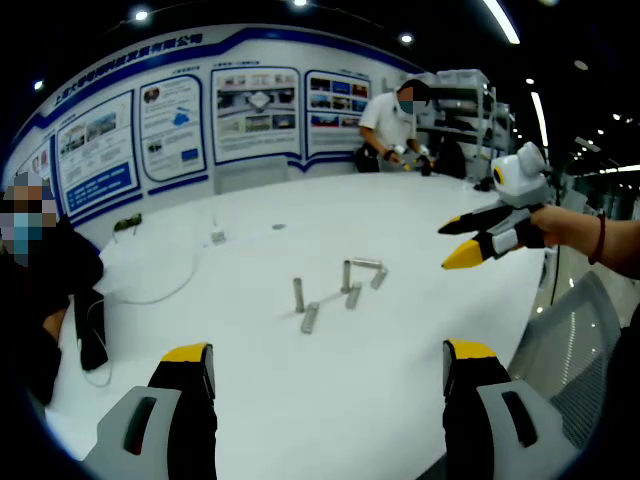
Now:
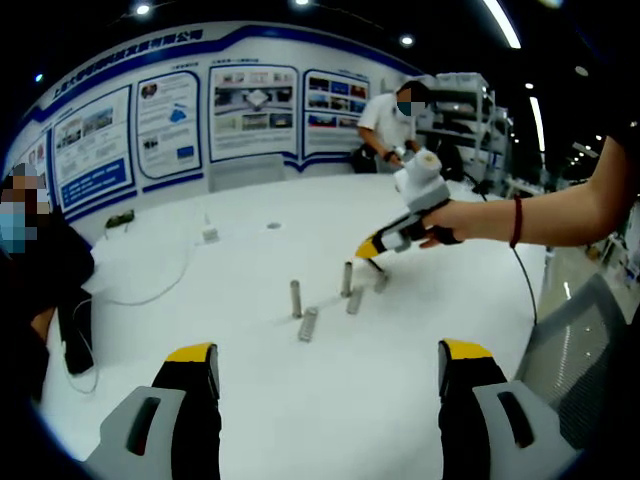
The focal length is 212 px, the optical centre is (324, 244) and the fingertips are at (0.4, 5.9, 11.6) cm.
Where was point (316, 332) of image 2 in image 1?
[318, 326]
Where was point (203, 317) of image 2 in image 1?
[211, 315]
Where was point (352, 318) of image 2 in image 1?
[351, 312]
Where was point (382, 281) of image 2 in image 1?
[379, 277]
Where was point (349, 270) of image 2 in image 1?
[348, 268]
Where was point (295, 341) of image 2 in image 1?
[297, 335]
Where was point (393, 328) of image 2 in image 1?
[389, 321]
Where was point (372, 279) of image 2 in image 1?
[370, 276]
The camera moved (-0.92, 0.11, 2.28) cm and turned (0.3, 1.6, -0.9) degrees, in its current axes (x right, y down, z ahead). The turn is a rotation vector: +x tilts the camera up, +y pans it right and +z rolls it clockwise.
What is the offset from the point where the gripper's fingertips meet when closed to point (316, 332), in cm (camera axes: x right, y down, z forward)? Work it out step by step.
Same point in image 1: (318, 326)
Lens distortion: small
Corrected for the turn = (318, 326) rotated by (-0.3, -1.6, 0.9) degrees = (311, 327)
Parallax in x = 311 - 316 = -5 px, too small to triangulate
Estimated depth ~ 26.0 cm
Right of the camera ~ -1.0 cm
Down from the camera ~ 11.4 cm
Offset = (right, down, depth) - fingertips = (-1.0, 11.4, 26.0) - (0.4, 5.9, 11.6) = (-1.4, 5.5, 14.4) cm
Between the fingers? no
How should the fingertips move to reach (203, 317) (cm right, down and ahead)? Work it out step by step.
Same point in image 1: (211, 315)
Lens distortion: too large to triangulate
Estimated depth ~ 26.6 cm
Right of the camera ~ -18.1 cm
Down from the camera ~ 10.8 cm
Offset = (right, down, depth) - fingertips = (-18.1, 10.8, 26.6) - (0.4, 5.9, 11.6) = (-18.5, 4.9, 15.0) cm
Between the fingers? no
